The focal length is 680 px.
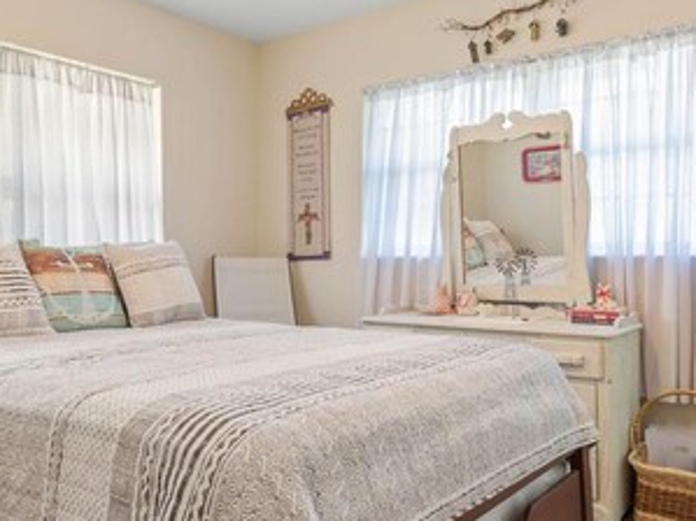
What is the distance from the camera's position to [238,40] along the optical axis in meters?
4.38

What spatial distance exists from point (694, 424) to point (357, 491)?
2.37 meters

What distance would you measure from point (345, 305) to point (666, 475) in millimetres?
1953

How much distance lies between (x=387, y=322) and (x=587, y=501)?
1447 millimetres

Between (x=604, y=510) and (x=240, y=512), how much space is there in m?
2.17

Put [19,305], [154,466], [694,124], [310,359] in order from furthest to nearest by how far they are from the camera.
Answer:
[694,124] > [19,305] > [310,359] > [154,466]

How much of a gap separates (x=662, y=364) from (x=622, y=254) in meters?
0.51

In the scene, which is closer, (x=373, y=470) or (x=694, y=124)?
(x=373, y=470)

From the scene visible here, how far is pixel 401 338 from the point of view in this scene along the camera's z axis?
230cm

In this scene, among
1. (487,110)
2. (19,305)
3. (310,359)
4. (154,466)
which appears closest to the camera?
(154,466)

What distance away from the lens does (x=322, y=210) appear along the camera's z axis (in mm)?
4248

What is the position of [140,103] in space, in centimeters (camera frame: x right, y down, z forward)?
(-117, -89, 371)

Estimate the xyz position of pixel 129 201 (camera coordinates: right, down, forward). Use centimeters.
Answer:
(-121, -33, 363)

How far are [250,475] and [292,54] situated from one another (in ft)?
12.1

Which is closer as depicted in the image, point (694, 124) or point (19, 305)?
point (19, 305)

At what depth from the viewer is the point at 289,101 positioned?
437 centimetres

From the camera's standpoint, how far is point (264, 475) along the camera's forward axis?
1087mm

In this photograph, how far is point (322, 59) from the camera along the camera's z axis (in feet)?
13.9

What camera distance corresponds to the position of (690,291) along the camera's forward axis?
121 inches

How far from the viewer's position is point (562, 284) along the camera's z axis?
3348 millimetres

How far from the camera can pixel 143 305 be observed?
2806 mm

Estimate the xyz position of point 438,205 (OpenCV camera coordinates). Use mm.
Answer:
(475, -298, 3723)

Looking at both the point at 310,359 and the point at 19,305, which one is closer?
the point at 310,359
